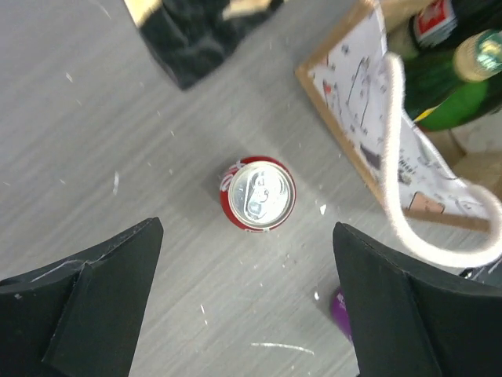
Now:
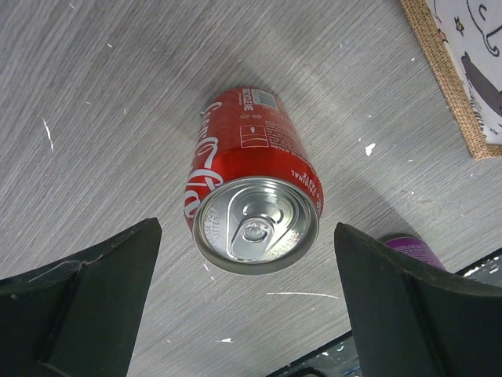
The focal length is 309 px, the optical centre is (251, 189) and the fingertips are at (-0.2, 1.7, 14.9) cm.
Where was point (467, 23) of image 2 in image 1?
[354, 125]
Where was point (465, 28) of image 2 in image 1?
[354, 127]
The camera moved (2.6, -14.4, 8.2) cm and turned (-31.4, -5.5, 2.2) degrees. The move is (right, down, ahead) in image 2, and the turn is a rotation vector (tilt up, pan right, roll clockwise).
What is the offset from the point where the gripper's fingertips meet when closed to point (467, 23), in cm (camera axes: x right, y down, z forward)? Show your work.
Same point in image 1: (354, 125)
Lens distortion: small
Without the rotation = (354, 125) rotated by (31.4, 5.5, -2.2) degrees = (425, -117)
Parallax in y = -117 − 23 = -140 px
Pixels from centre = -117 − 189 = -306 px
Depth = (focal length × move down − pixels from centre × move ahead) ÷ parallax = (309 × (-14.4) − (-306) × 8.2) ÷ (-140) = (-4449.6 − (-2509.2)) ÷ (-140) = -1940.4 ÷ (-140) = 13.9 cm
Right of the camera ≈ 9.9 cm
Down from the camera ≈ -7.6 cm
Offset = (right, down, depth) − fingertips = (9.9, -7.6, 13.9) − (-0.2, 1.7, 14.9) = (10.1, -9.3, -1.0) cm
Between the fingers? no
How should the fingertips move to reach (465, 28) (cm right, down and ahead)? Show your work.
Same point in image 1: (354, 127)
Lens distortion: small
Without the rotation = (354, 127) rotated by (31.4, 5.5, -2.2) degrees = (425, -114)
Parallax in y = -114 − 28 = -142 px
Pixels from centre = -114 − 189 = -303 px
Depth = (focal length × move down − pixels from centre × move ahead) ÷ parallax = (309 × (-14.4) − (-303) × 8.2) ÷ (-142) = (-4449.6 − (-2484.6)) ÷ (-142) = -1965 ÷ (-142) = 13.8 cm
Right of the camera ≈ 9.7 cm
Down from the camera ≈ -7.3 cm
Offset = (right, down, depth) − fingertips = (9.7, -7.3, 13.8) − (-0.2, 1.7, 14.9) = (9.9, -9.0, -1.1) cm
Between the fingers? no
